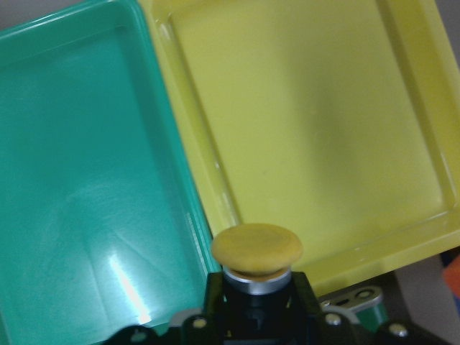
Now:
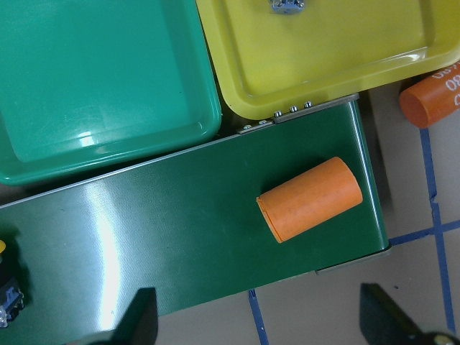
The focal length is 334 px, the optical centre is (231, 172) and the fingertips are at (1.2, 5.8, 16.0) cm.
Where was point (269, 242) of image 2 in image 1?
out of view
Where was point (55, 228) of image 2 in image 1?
out of view
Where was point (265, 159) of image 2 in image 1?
out of view
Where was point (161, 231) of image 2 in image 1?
out of view
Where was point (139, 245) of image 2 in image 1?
out of view
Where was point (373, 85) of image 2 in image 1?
[396, 266]
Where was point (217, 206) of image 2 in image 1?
out of view
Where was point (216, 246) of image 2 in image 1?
out of view
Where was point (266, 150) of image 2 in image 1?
out of view
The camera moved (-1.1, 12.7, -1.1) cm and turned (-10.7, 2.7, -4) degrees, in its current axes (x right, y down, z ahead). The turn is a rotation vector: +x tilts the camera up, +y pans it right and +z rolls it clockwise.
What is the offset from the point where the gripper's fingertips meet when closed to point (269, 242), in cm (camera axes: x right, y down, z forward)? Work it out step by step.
Match in image 1: out of view, so can't triangulate
Estimated depth ≈ 32.2 cm
Right of the camera = (x − centre x) × depth / focal length = (269 − 231) × 32.2 / 334 = 3.7 cm
Down from the camera = (y − centre y) × depth / focal length = (242 − 172) × 32.2 / 334 = 6.7 cm
From the fingertips = (right, down, depth) − fingertips = (3.7, 6.7, 32.2) − (1.2, 5.8, 16.0) = (2.5, 0.9, 16.2) cm
Between the fingers? no
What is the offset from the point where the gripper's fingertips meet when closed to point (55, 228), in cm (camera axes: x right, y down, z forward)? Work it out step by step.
Match in image 1: out of view, so can't triangulate
Estimated depth ≈ 31.4 cm
Right of the camera = (x − centre x) × depth / focal length = (55 − 231) × 31.4 / 334 = -16.5 cm
Down from the camera = (y − centre y) × depth / focal length = (228 − 172) × 31.4 / 334 = 5.3 cm
From the fingertips = (right, down, depth) − fingertips = (-16.5, 5.3, 31.4) − (1.2, 5.8, 16.0) = (-17.7, -0.5, 15.4) cm
Between the fingers? no
